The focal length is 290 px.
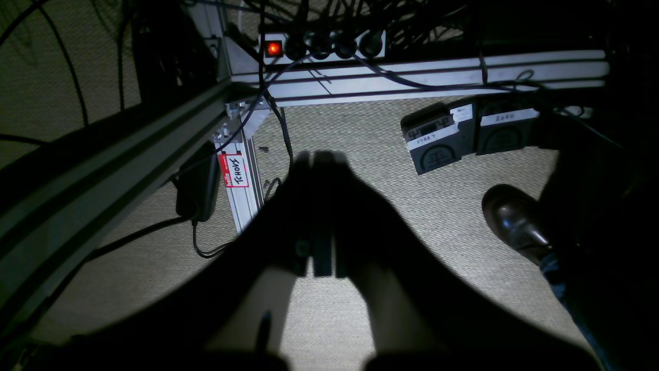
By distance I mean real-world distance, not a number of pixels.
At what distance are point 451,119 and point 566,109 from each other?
175 mm

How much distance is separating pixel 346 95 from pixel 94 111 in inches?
26.14

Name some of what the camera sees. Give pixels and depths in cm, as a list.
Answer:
- power strip [318, 47]: 47.2 cm

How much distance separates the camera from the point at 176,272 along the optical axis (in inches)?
37.07

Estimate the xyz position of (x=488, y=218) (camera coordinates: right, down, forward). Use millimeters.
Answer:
(392, 82, 717)

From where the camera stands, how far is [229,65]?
1.590ft

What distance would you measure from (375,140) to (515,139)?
0.268 m

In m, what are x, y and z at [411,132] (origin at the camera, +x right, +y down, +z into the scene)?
(0.163, -0.106, 0.580)

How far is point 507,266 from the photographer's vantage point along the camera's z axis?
0.828 m

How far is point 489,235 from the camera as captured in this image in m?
0.775

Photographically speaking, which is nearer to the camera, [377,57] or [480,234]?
[377,57]

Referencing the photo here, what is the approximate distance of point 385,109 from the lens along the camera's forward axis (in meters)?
0.613

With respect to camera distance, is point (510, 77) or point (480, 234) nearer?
point (510, 77)

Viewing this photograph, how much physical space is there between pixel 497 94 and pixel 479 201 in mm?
312

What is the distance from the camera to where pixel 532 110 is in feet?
1.679

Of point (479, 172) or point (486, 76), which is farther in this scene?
point (479, 172)

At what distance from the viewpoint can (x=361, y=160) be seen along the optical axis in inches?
26.54

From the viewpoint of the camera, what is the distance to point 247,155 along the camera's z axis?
637 mm
